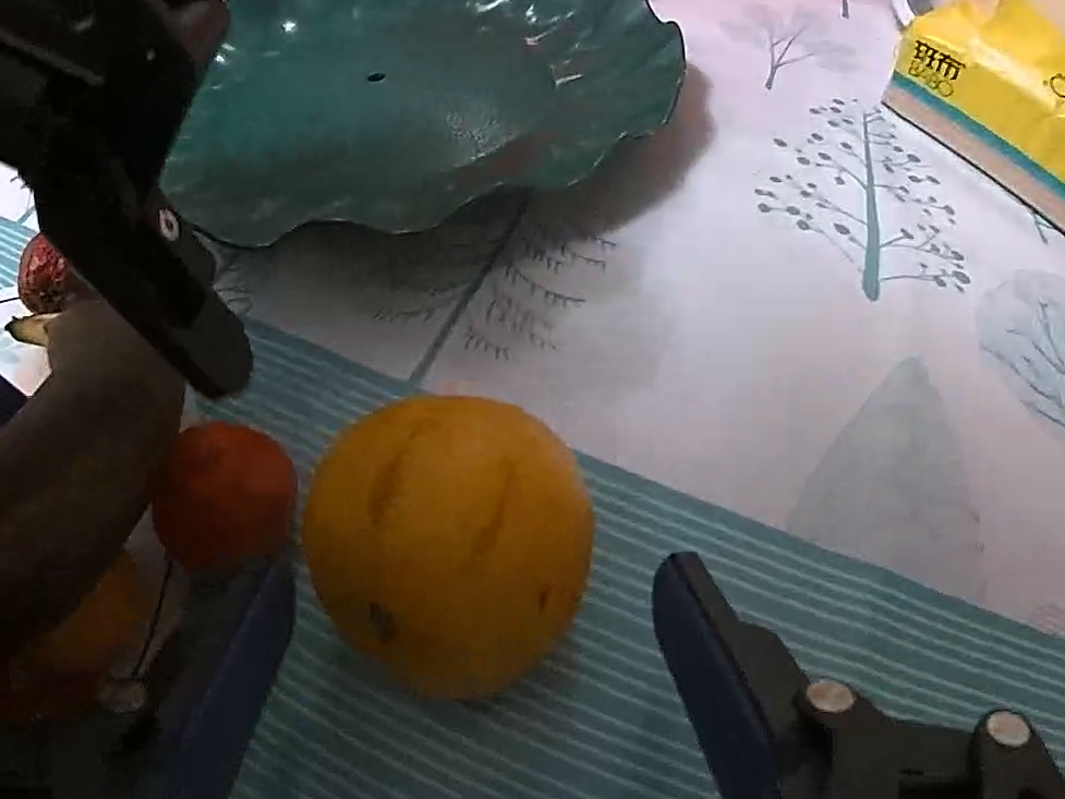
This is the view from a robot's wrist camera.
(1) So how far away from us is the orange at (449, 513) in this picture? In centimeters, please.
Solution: Approximately 9.8 cm.
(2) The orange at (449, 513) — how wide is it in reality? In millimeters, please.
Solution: Approximately 50 mm.
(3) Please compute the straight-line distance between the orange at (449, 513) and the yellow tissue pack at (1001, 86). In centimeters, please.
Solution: Approximately 27.8 cm.
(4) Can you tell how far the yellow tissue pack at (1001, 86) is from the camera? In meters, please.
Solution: Approximately 0.189 m.
